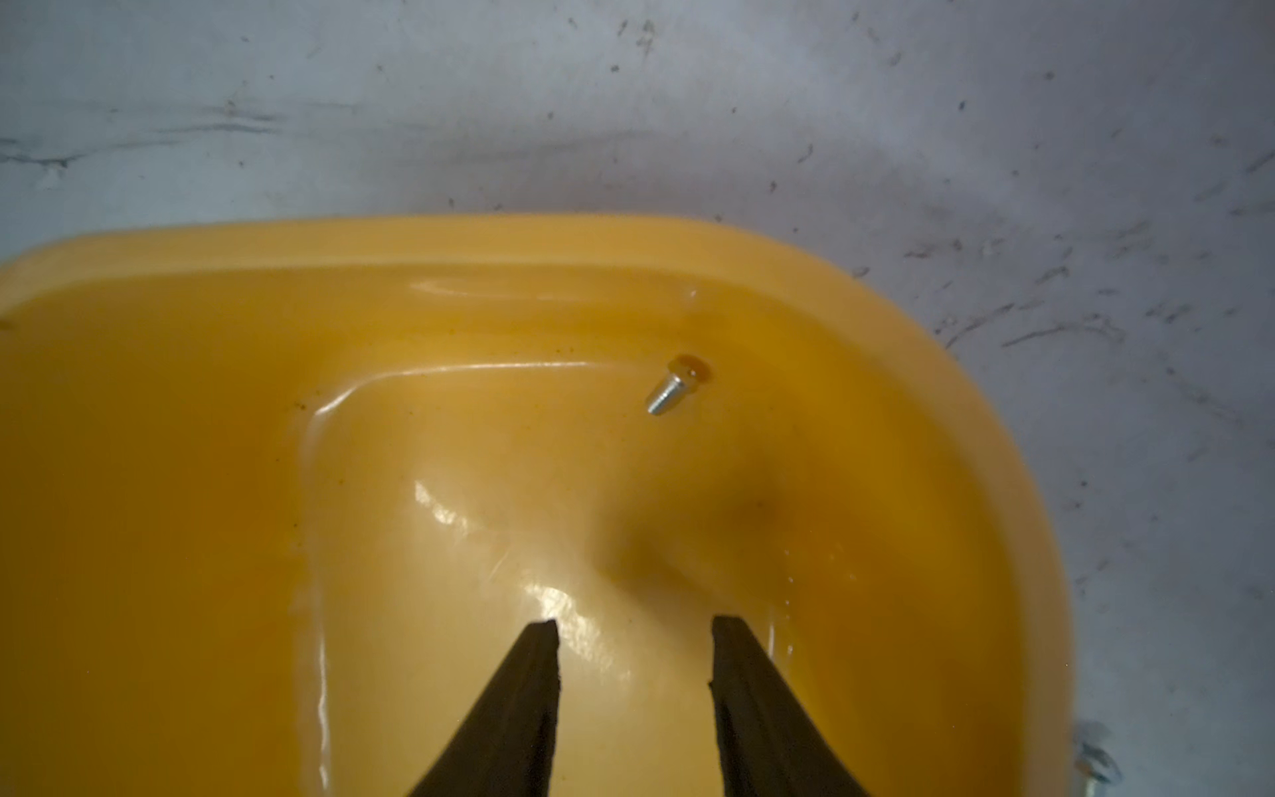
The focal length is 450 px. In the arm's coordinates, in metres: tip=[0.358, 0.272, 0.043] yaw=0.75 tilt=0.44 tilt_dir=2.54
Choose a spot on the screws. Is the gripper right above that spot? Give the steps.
Screws: pixel (672, 390)
Going straight down, the gripper lands at: (642, 589)
Gap right in the image ~ 0.008 m
Gap up in the image ~ 0.050 m
Image right, in the arm's axes = (cos(yaw), sin(yaw)) = (cos(0.75), sin(0.75)) = (0.732, 0.682)
Image up, in the arm's axes = (-sin(yaw), cos(yaw)) = (-0.682, 0.732)
Move = gap right * image right + gap up * image up = 0.008 * (0.732, 0.682) + 0.050 * (-0.682, 0.732) = (-0.028, 0.042) m
New position = tip + move = (0.358, 0.272) + (-0.028, 0.042) = (0.330, 0.314) m
Length of the move = sqrt((-0.028)**2 + 0.042**2) = 0.050 m
Lined up (within 0.02 m)? 0.050 >= 0.02, so no
